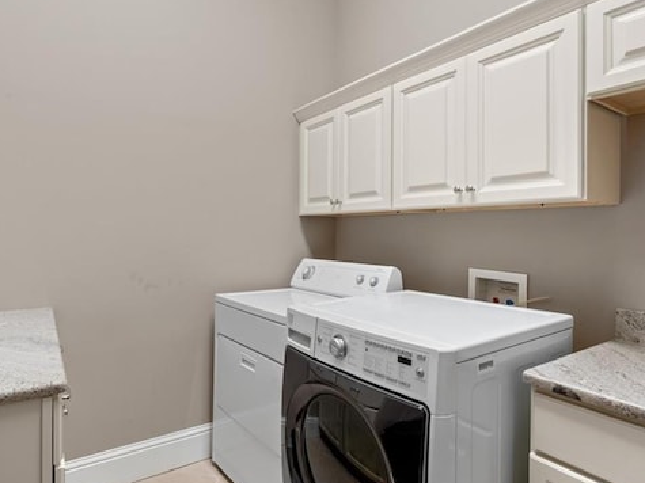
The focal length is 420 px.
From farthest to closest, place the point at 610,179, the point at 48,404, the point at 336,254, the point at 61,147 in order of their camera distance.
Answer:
the point at 336,254
the point at 61,147
the point at 610,179
the point at 48,404

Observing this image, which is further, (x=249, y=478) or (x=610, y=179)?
(x=249, y=478)

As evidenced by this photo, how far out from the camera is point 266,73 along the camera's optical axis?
2432mm

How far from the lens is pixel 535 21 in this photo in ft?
4.67

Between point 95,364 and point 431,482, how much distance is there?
62.1 inches

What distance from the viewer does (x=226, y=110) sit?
228 cm

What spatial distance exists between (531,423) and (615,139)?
0.98m

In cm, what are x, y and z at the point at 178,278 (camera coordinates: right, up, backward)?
(-75, -19, -213)

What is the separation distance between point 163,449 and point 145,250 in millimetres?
1012

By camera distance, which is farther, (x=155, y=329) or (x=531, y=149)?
(x=155, y=329)

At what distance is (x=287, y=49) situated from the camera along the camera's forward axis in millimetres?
2513

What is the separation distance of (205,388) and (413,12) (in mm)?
2292

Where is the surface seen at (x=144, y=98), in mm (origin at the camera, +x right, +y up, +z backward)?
(-877, 703, -2010)

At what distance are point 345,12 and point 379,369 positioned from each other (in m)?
2.36

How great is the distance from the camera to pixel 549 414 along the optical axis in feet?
3.68

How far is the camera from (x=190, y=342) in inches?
85.7

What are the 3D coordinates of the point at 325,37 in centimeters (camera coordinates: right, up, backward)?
(1, 131, -270)

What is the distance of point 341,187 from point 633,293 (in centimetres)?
131

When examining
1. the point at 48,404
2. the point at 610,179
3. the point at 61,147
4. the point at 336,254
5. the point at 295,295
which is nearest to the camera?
the point at 48,404

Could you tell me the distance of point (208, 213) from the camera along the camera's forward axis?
87.3 inches

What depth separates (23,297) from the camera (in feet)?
5.64

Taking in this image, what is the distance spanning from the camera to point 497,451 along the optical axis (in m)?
1.19

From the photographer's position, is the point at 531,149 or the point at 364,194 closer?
the point at 531,149
